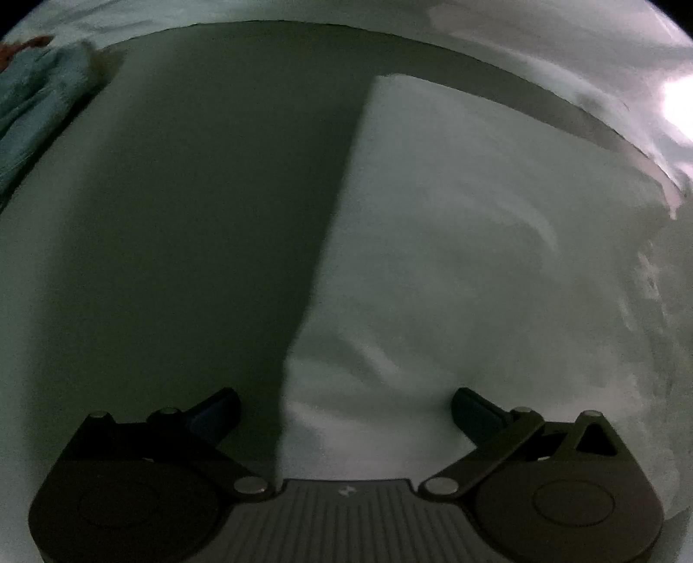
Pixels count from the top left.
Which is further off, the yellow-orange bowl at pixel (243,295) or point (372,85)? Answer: I don't see any yellow-orange bowl in this image.
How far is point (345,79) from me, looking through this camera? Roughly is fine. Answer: Point (345,79) has a depth from the camera of 26 cm.
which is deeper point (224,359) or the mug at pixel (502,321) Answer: I can't see the mug here.
